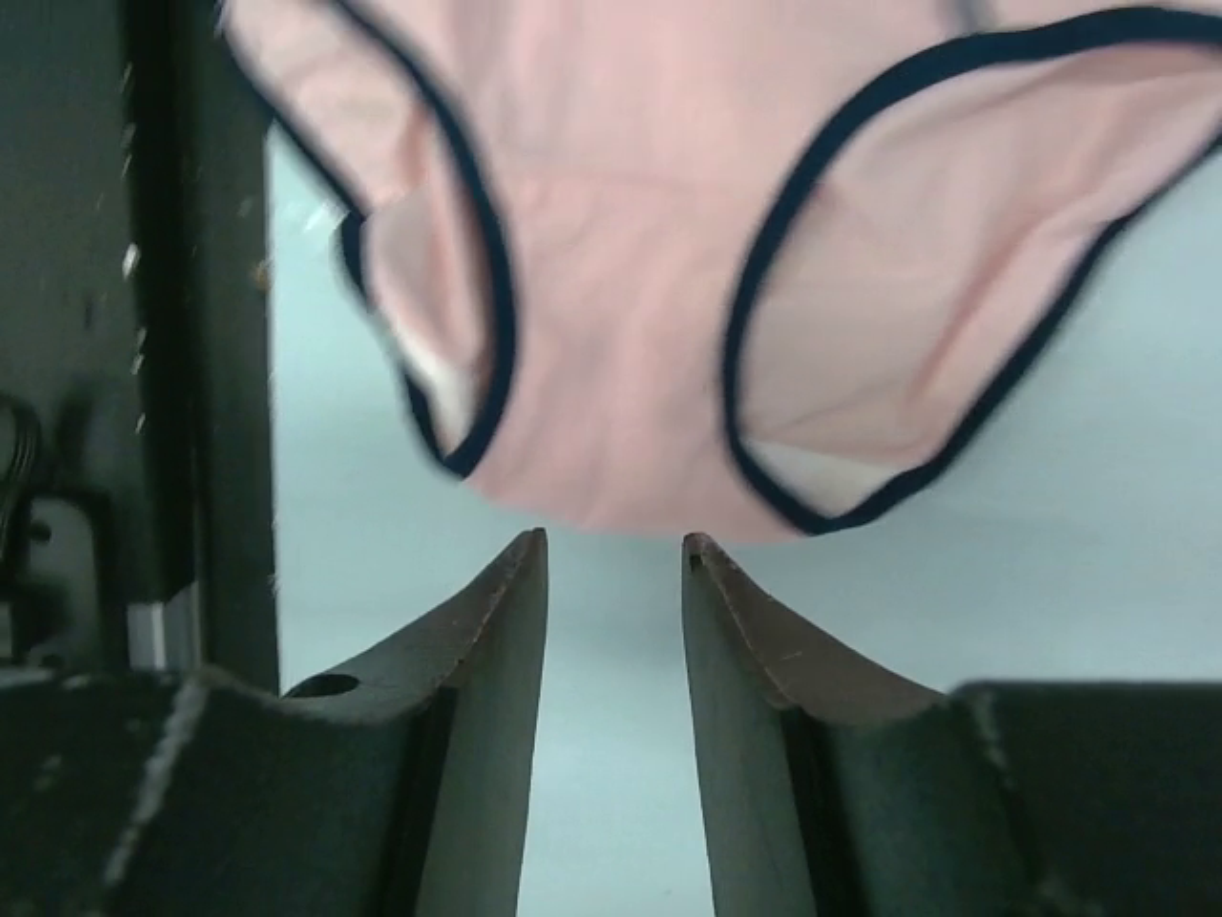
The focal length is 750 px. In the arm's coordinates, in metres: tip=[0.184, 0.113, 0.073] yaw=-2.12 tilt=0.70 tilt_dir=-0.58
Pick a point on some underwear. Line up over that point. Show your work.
Underwear: at (707, 266)
Going straight down, the gripper lands at: (605, 473)
Offset right in the picture: about 0.027 m
Offset up in the picture: about 0.055 m
Picture right, in the arm's axes = (cos(yaw), sin(yaw)) = (cos(-2.12), sin(-2.12)) = (-0.522, -0.853)
Picture up, in the arm's axes = (-sin(yaw), cos(yaw)) = (0.853, -0.522)
Move = offset right * picture right + offset up * picture up = 0.027 * (-0.522, -0.853) + 0.055 * (0.853, -0.522) = (0.033, -0.052) m
New position = tip + move = (0.184, 0.113) + (0.033, -0.052) = (0.217, 0.061) m
Distance to move = sqrt(0.033^2 + (-0.052)^2) = 0.062 m
Already lined up (within 0.02 m)? 0.062 >= 0.02, so no
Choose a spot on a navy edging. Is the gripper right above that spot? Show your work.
Navy edging: at (974, 56)
Going straight down, the gripper lands at: (605, 473)
Offset right in the picture: about 0.094 m
Offset up in the picture: about 0.105 m
Picture right, in the arm's axes = (cos(yaw), sin(yaw)) = (cos(-2.12), sin(-2.12)) = (-0.522, -0.853)
Picture up, in the arm's axes = (-sin(yaw), cos(yaw)) = (0.853, -0.522)
Move = offset right * picture right + offset up * picture up = 0.094 * (-0.522, -0.853) + 0.105 * (0.853, -0.522) = (0.040, -0.135) m
New position = tip + move = (0.184, 0.113) + (0.040, -0.135) = (0.224, -0.022) m
Distance to move = sqrt(0.040^2 + (-0.135)^2) = 0.141 m
Lined up (within 0.02 m)? 0.141 >= 0.02, so no
